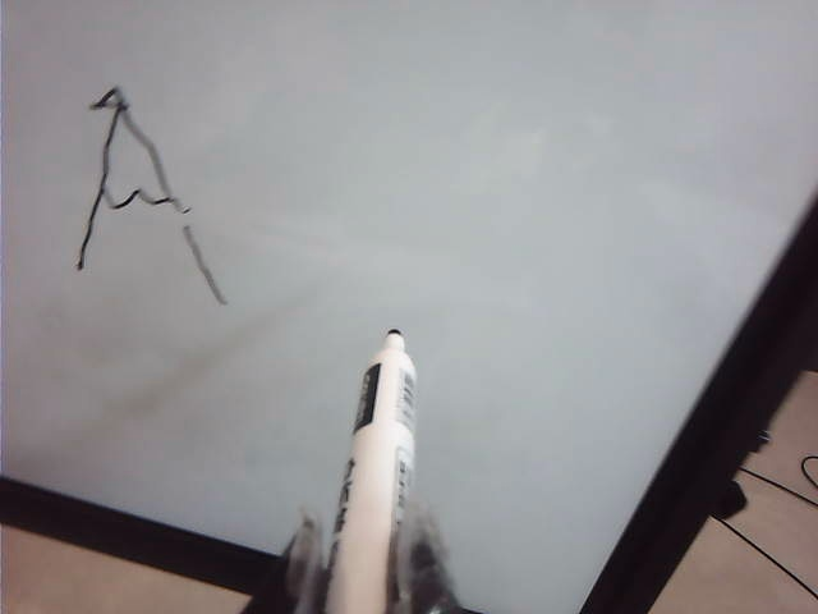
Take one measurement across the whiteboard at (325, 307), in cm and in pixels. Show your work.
True size ≈ 45.1 cm
Endpoints: (10, 307), (748, 307)
Size in the image = 748 − 10 = 738 px
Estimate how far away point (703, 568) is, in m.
1.40
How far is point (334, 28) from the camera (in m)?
0.28
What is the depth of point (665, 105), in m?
0.28
